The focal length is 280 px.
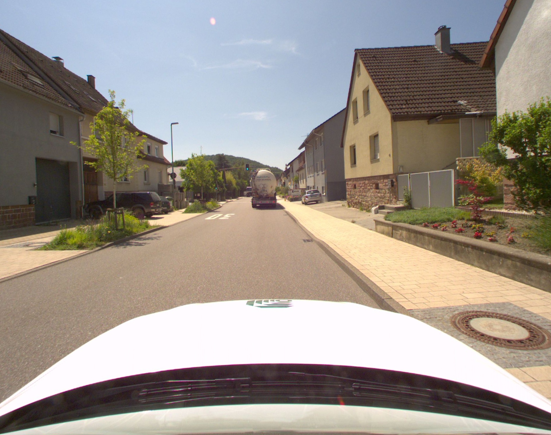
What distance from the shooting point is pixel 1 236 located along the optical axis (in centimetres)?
1077

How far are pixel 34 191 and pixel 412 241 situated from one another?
17223mm

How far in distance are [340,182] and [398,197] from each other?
1515 centimetres

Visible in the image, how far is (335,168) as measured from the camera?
27.8 m

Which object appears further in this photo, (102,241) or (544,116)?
(102,241)

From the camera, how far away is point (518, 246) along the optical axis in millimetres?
4428

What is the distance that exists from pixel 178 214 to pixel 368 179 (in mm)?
14504

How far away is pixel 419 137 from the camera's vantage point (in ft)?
42.6

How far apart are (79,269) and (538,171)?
9.26 meters

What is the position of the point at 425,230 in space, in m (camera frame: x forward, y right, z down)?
(6.34, 3.28, 0.26)

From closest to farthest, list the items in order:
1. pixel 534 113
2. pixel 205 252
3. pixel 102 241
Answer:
pixel 534 113 < pixel 205 252 < pixel 102 241

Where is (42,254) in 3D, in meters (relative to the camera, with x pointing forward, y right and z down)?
(7.52, -6.33, 0.99)

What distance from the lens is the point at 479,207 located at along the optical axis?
792cm

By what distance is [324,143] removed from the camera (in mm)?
27592

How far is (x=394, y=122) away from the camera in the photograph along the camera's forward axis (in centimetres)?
1284

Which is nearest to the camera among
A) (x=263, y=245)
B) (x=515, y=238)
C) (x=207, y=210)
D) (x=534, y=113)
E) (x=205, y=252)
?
(x=515, y=238)

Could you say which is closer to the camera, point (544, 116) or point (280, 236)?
point (544, 116)

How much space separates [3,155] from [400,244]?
54.6 ft

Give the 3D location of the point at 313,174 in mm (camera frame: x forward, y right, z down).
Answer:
(36742, 4878, -5646)

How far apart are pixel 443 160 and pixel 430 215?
23.7ft

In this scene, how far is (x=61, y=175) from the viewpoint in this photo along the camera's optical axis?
16660mm

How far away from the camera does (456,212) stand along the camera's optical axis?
24.3 ft

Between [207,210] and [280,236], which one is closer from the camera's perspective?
[280,236]
